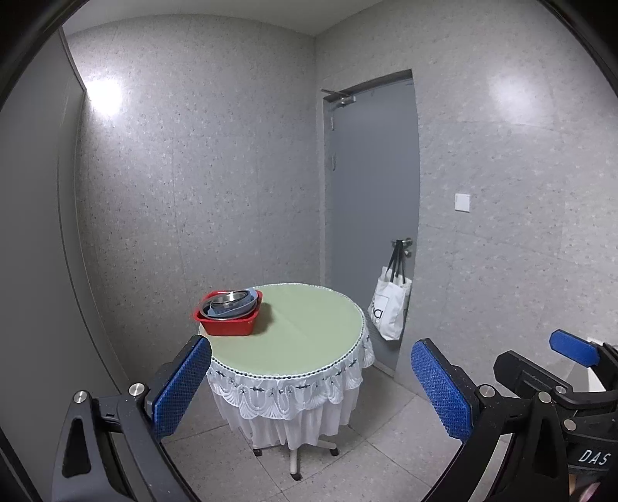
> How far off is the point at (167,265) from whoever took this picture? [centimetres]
142.9 cm
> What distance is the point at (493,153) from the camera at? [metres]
0.819 m
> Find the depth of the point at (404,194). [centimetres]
134.1 cm
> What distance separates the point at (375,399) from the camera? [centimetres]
137.7 cm
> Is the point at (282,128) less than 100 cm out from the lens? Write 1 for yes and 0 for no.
0
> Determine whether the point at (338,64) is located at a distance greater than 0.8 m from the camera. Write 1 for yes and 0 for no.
1
